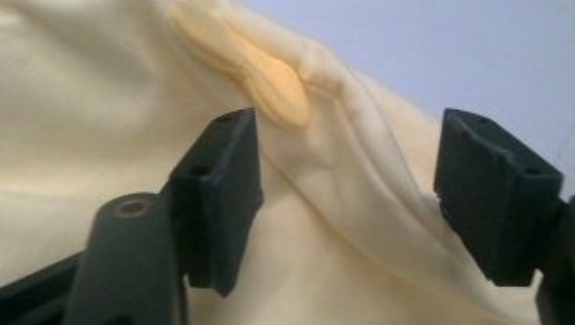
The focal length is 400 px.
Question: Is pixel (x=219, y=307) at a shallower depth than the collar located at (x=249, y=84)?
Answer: yes

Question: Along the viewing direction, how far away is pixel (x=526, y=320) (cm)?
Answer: 14.3 centimeters

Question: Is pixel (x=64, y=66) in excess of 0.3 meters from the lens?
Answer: no

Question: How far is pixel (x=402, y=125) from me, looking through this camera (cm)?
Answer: 18.3 centimeters

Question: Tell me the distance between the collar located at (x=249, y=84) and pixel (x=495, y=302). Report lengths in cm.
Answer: 12.6 centimeters

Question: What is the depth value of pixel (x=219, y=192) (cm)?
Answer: 8.7 centimeters

